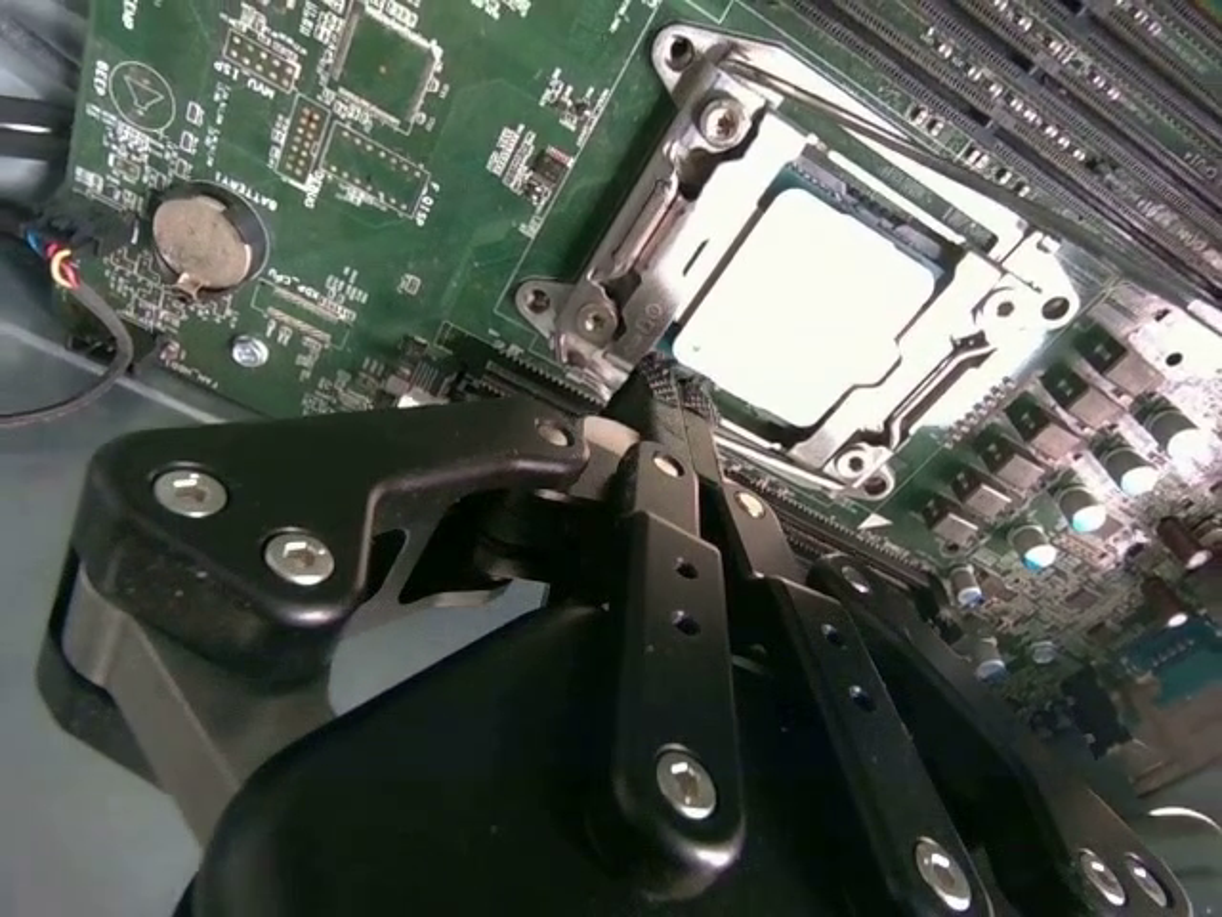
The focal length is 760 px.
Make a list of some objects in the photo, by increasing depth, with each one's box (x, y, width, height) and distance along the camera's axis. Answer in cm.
green motherboard: [69, 0, 1153, 690], 14.9 cm
black cable: [0, 283, 136, 149], 15.9 cm

